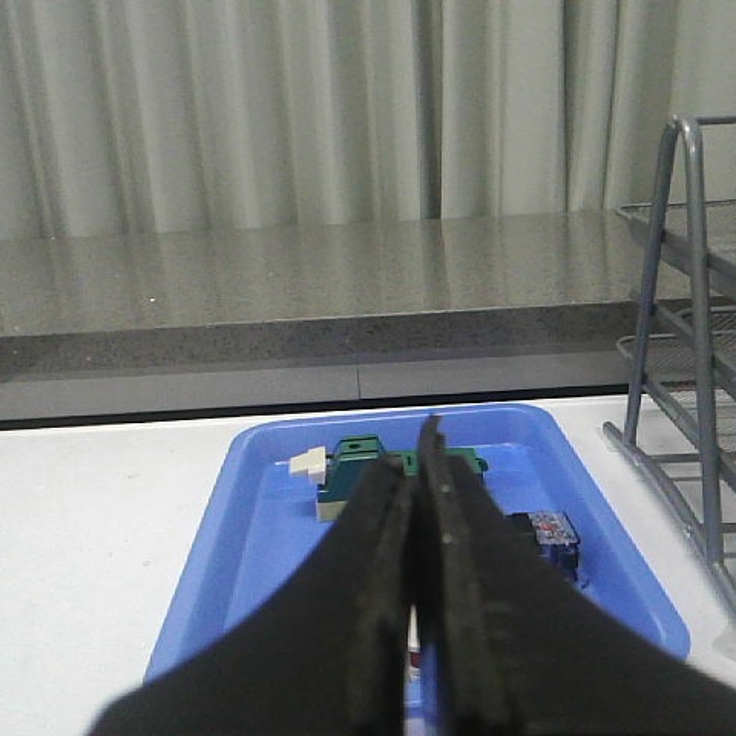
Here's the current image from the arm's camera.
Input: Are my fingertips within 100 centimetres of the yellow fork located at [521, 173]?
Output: no yellow fork in view
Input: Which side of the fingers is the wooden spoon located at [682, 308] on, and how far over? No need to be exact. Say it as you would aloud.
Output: not in view
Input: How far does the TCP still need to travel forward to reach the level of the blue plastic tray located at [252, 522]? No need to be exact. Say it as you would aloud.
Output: thirty-six centimetres
